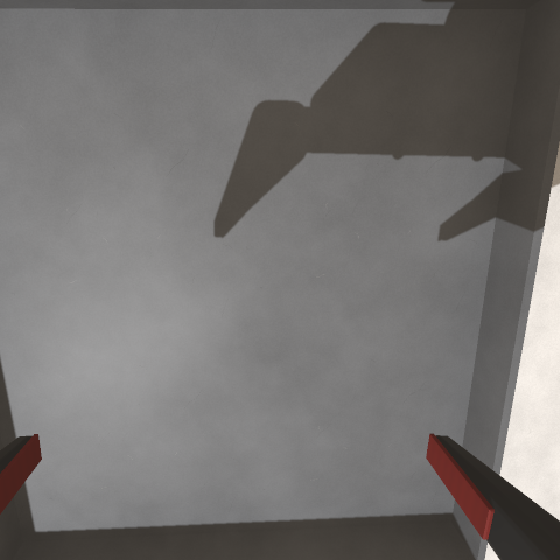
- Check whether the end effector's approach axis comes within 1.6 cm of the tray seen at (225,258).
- no
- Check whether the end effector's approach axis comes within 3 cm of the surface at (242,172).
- no
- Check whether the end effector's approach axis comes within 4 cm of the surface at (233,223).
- no
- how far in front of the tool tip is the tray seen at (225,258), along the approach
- 4 in
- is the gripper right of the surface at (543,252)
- no
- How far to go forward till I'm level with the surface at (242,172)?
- 4 in
